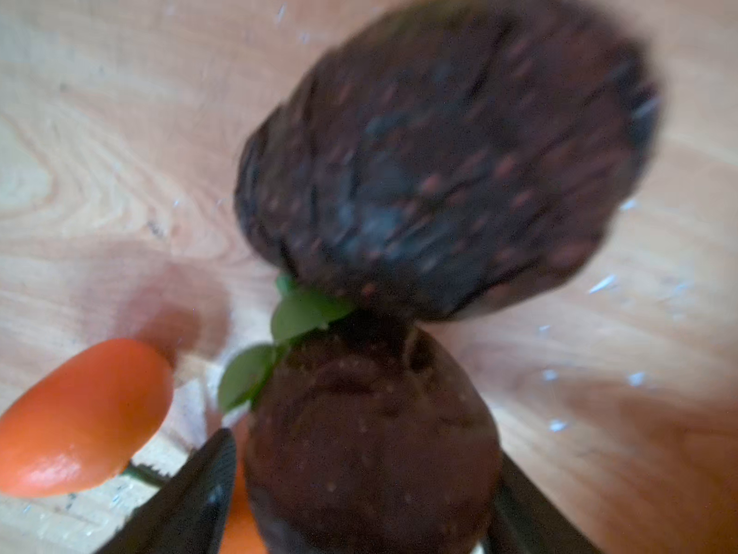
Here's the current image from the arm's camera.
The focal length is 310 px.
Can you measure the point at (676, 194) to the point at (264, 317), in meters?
About 0.132 m apart.

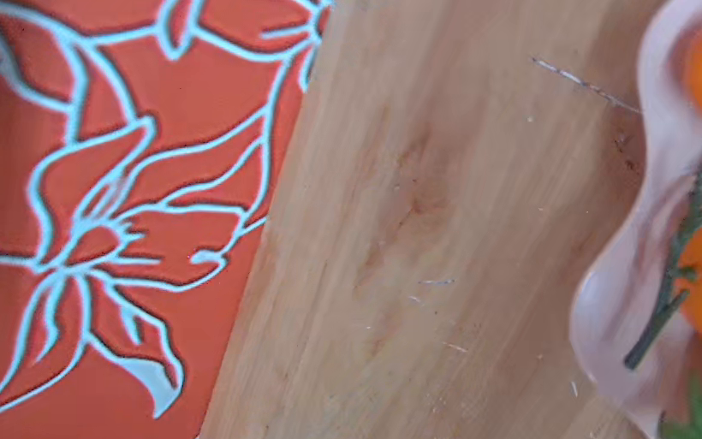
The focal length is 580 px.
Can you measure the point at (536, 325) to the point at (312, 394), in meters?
About 0.238 m apart.

